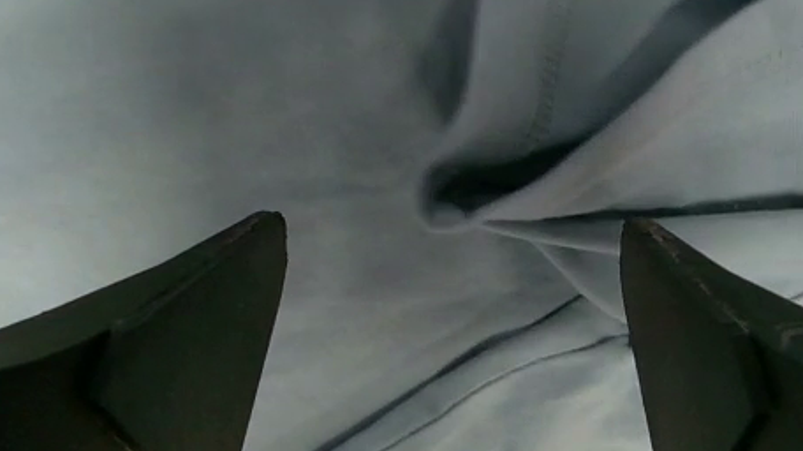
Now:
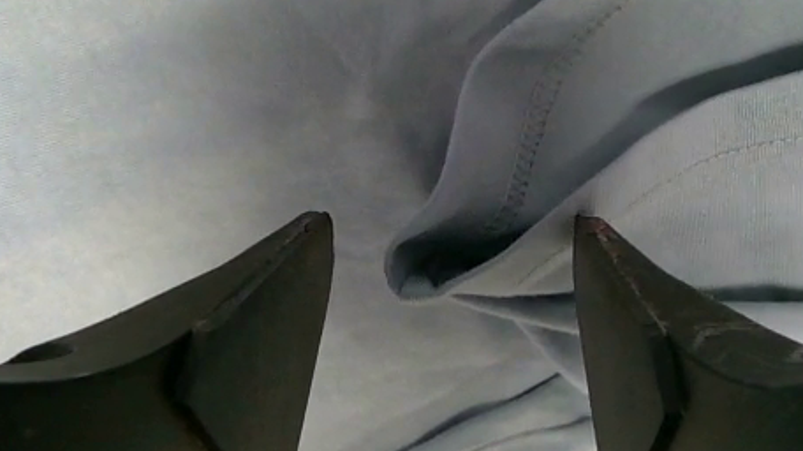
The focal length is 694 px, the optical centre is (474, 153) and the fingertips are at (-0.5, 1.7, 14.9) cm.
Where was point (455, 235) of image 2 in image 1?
[481, 155]
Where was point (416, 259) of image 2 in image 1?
[439, 186]
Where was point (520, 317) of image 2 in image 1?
[545, 239]
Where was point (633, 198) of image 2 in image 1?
[665, 115]
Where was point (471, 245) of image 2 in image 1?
[499, 166]
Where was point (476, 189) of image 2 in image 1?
[500, 109]
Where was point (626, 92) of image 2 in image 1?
[651, 0]
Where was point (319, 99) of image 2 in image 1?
[321, 24]
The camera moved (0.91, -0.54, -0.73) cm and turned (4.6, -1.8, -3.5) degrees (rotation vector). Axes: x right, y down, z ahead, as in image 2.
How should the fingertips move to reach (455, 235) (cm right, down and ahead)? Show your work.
Same point in image 1: (481, 155)
Lens distortion: small
Corrected for the turn = (481, 155) rotated by (-4.6, 1.8, 3.5) degrees = (501, 212)
Disparity in x = 501 - 455 = 46 px
Pixels from centre = 501 - 474 = 27 px
Depth = (focal length * move right - pixels from centre * move ahead) / disparity = (694 * 0.91 - 27 * (-0.73)) / 46 = (631.54 - (-19.71)) / 46 = 651.25 / 46 = 14.2 cm
Right of the camera = (x - centre x) * depth / focal length = (455 - 474) * 14.2 / 694 = -0.4 cm
Down from the camera = (y - centre y) * depth / focal length = (235 - 153) * 14.2 / 694 = 1.7 cm
Offset = (right, down, depth) - fingertips = (-0.4, 1.7, 14.2) - (-0.5, 1.7, 14.9) = (0.1, 0.0, -0.7) cm
Between the fingers? yes
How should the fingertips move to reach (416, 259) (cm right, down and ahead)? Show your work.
Same point in image 1: (439, 186)
Lens distortion: small
Corrected for the turn = (439, 186) rotated by (-4.6, 1.8, 3.5) degrees = (457, 241)
Disparity in x = 457 - 416 = 41 px
Pixels from centre = 457 - 474 = -17 px
Depth = (focal length * move right - pixels from centre * move ahead) / disparity = (694 * 0.91 - (-17) * (-0.73)) / 41 = (631.54 - 12.41) / 41 = 619.13 / 41 = 15.1 cm
Right of the camera = (x - centre x) * depth / focal length = (416 - 474) * 15.1 / 694 = -1.3 cm
Down from the camera = (y - centre y) * depth / focal length = (259 - 153) * 15.1 / 694 = 2.3 cm
Offset = (right, down, depth) - fingertips = (-1.3, 2.3, 15.1) - (-0.5, 1.7, 14.9) = (-0.8, 0.6, 0.2) cm
Between the fingers? yes
